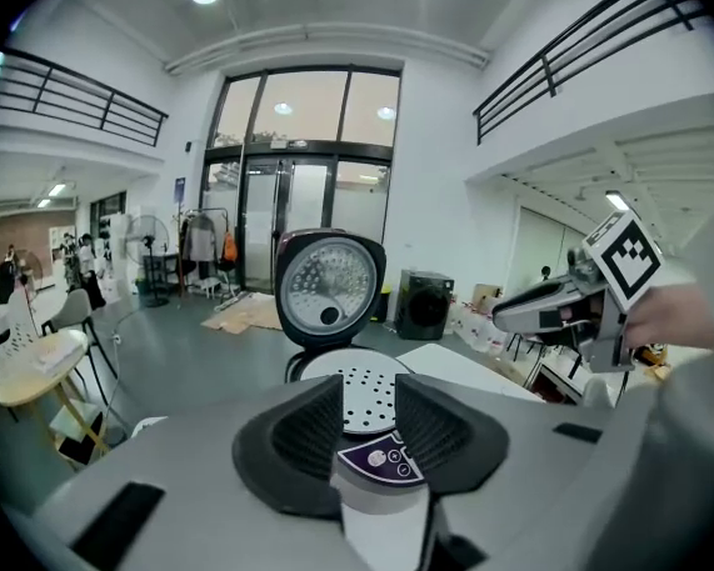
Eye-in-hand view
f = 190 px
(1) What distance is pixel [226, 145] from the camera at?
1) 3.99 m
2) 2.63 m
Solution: 2
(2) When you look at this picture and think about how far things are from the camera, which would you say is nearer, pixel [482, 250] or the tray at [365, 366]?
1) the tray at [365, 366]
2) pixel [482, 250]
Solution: 1
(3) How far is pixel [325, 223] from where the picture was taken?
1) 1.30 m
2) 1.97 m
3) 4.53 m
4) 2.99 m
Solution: 4
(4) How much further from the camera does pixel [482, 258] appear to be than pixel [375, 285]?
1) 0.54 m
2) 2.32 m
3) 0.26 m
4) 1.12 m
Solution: 2
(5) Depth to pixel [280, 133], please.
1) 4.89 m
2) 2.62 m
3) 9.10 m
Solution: 2
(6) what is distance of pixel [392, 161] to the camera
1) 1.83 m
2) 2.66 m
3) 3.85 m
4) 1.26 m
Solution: 2
